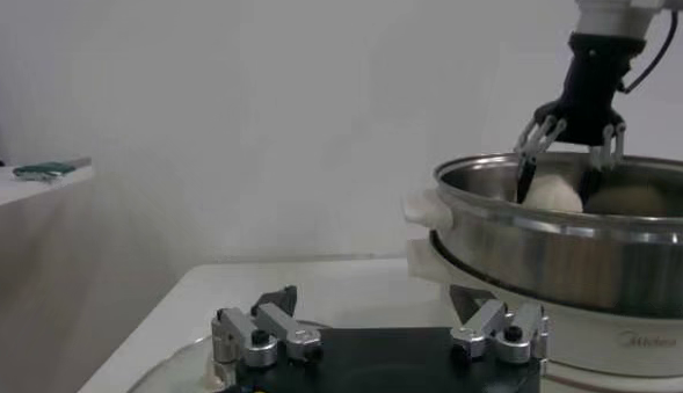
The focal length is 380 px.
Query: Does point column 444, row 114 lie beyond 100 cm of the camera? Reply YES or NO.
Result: NO
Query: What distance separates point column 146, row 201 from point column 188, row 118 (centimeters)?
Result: 18 cm
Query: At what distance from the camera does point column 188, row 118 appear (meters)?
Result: 0.67 m
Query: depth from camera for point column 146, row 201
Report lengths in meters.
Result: 0.72 m
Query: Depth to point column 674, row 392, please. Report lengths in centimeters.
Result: 27 cm
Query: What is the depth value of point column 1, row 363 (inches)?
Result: 32 in
